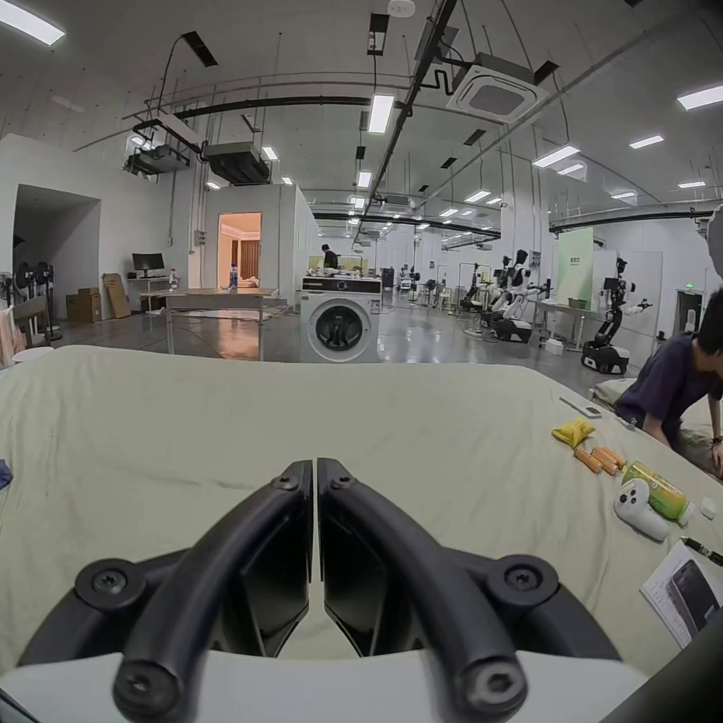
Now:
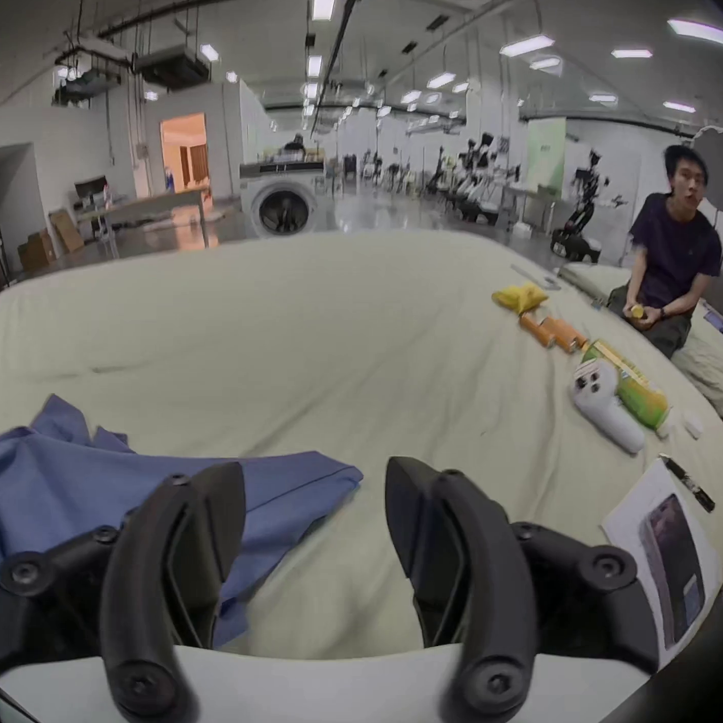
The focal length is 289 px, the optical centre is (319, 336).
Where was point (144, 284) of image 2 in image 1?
[238, 394]
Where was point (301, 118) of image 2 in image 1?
[346, 227]
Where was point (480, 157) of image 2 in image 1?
[515, 274]
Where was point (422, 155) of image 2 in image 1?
[458, 271]
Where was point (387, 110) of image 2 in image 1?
[426, 224]
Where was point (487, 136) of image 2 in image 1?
[521, 253]
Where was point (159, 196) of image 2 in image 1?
[222, 293]
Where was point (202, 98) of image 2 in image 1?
[261, 197]
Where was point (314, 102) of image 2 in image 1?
[359, 213]
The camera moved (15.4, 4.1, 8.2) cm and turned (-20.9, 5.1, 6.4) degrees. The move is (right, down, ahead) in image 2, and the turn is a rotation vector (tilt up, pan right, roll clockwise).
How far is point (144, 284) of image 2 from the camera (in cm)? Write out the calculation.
In image 1: (238, 394)
Lens distortion: too large to triangulate
Depth by eye ≈ 59.3 cm
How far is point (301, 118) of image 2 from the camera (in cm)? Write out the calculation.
In image 1: (346, 227)
Lens distortion: too large to triangulate
Depth by eye ≈ 605.2 cm
